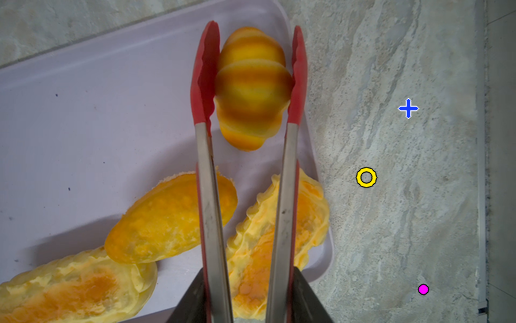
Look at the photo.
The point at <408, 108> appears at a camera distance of 0.182 m.
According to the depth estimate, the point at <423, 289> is 0.215 m from the camera.
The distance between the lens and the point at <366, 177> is 0.193 m.
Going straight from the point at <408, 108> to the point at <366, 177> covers 0.075 m.
